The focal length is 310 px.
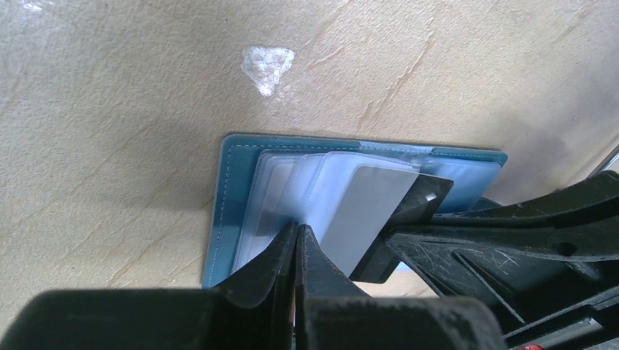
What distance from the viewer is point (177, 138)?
108 mm

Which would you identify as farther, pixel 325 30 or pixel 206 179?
pixel 206 179

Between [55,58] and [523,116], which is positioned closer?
[55,58]

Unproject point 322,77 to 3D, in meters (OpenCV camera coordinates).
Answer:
(0.003, -0.036, 0.111)

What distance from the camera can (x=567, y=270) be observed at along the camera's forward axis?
0.483 feet

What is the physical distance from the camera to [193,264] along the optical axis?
0.158 metres

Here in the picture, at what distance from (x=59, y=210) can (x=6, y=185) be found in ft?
0.055

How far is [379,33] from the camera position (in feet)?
0.351

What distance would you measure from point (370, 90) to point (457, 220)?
0.306ft

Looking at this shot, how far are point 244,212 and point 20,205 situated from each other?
76 mm

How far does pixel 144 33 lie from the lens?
3.31 inches

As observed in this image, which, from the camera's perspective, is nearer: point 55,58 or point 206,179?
point 55,58

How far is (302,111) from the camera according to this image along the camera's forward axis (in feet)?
0.387

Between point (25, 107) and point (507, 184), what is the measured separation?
9.81 inches

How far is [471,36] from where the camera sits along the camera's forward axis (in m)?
0.120

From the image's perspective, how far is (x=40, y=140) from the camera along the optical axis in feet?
0.306

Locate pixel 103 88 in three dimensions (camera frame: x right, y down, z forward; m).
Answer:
(-0.061, -0.026, 0.090)

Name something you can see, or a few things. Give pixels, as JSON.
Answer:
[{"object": "clear sleeves", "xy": [280, 182]}]
